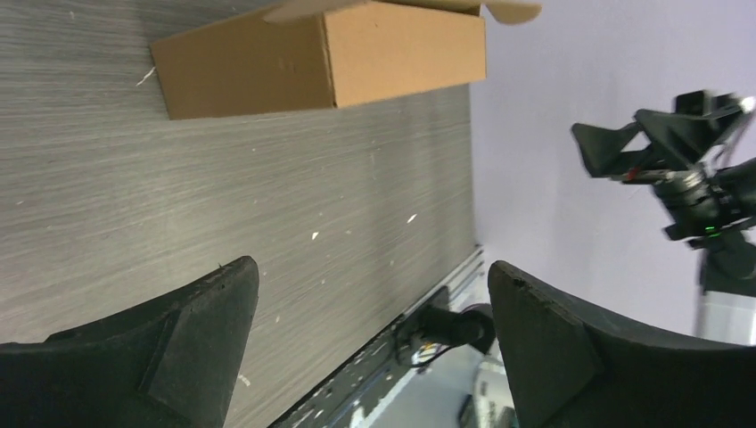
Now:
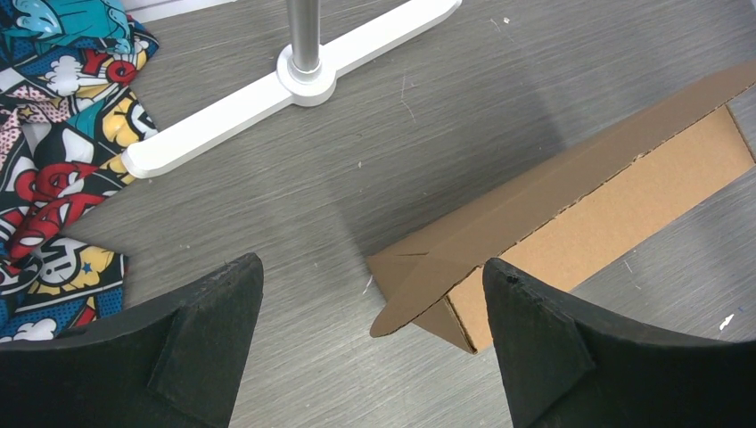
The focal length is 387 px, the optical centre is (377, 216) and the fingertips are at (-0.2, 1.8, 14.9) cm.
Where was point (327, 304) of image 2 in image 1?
[80, 76]
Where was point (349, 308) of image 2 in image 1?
[114, 94]
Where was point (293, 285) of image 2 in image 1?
[26, 27]
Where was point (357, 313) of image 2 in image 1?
[123, 104]
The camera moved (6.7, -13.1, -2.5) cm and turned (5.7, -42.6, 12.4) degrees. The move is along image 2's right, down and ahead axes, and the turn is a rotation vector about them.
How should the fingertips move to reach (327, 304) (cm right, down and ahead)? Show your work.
In image 1: (80, 76)
Lens distortion: small
With the camera's turn undone = (80, 76) rotated by (-5.7, 42.6, -12.4) degrees = (399, 168)
Shift in y = 168 − 304 = -136 px
Pixels from centre = 168 − 216 = -48 px
Depth = (focal length × move down − pixels from centre × move ahead) ÷ shift = (387 × (-13.1) − (-48) × (-2.5)) ÷ (-136) = (-5069.7 − 120) ÷ (-136) = -5189.7 ÷ (-136) = 38.2 cm
Right of the camera = (x − centre x) × depth ÷ focal length = (327 − 377) × 38.2 ÷ 387 = -4.9 cm
Down from the camera = (y − centre y) × depth ÷ focal length = (304 − 216) × 38.2 ÷ 387 = 8.7 cm
From the fingertips = (right, down, depth) − fingertips = (-4.9, 8.7, 38.2) − (-0.2, 1.8, 14.9) = (-4.7, 6.9, 23.3) cm
If I closed now, would that point be between the fingertips? no
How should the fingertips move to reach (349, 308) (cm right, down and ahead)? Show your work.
In image 1: (114, 94)
Lens distortion: small
With the camera's turn undone = (114, 94) rotated by (-5.7, 42.6, -12.4) degrees = (422, 173)
Shift in y = 173 − 308 = -135 px
Pixels from centre = 173 − 216 = -43 px
Depth = (focal length × move down − pixels from centre × move ahead) ÷ shift = (387 × (-13.1) − (-43) × (-2.5)) ÷ (-135) = (-5069.7 − 107.5) ÷ (-135) = -5177.2 ÷ (-135) = 38.3 cm
Right of the camera = (x − centre x) × depth ÷ focal length = (349 − 377) × 38.3 ÷ 387 = -2.8 cm
Down from the camera = (y − centre y) × depth ÷ focal length = (308 − 216) × 38.3 ÷ 387 = 9.1 cm
From the fingertips = (right, down, depth) − fingertips = (-2.8, 9.1, 38.3) − (-0.2, 1.8, 14.9) = (-2.6, 7.3, 23.4) cm
If I closed now, would that point be between the fingertips? no
